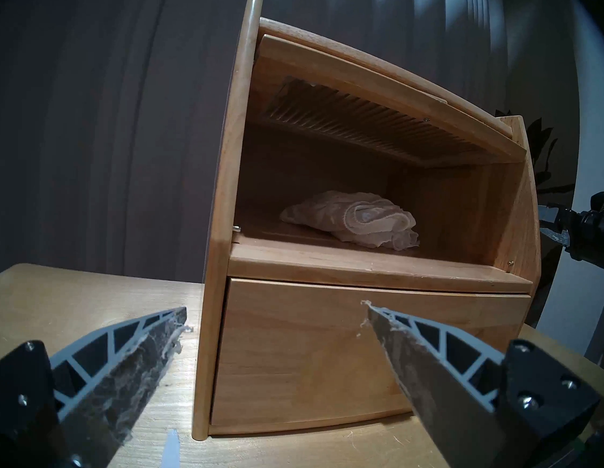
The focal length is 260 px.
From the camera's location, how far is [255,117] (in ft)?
1.21

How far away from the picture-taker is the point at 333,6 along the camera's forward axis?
0.97m

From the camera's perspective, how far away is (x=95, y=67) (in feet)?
2.30

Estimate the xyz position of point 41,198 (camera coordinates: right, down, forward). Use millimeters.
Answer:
(-876, -124, 701)

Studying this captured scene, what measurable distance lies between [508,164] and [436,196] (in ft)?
0.46

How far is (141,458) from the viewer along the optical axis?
0.16m

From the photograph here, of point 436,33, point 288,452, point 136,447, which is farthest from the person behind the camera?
point 436,33

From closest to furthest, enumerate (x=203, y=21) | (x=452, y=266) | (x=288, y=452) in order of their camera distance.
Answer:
(x=288, y=452)
(x=452, y=266)
(x=203, y=21)

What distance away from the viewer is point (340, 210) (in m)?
0.31

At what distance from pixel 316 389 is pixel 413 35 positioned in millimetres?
1482

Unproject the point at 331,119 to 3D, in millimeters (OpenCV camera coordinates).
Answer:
(40, -151, 342)

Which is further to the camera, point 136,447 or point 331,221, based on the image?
point 331,221

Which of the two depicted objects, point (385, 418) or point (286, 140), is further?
point (286, 140)

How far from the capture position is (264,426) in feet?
0.69

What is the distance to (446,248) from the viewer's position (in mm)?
441

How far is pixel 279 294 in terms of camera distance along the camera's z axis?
183 mm

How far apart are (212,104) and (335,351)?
0.93 m

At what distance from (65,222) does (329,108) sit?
0.95m

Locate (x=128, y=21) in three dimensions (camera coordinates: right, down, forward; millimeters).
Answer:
(-585, -739, 709)

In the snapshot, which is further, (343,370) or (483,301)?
(483,301)

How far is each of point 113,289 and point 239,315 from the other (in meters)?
0.36

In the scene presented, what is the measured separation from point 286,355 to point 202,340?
6.6 centimetres

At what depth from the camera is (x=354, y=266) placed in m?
0.21
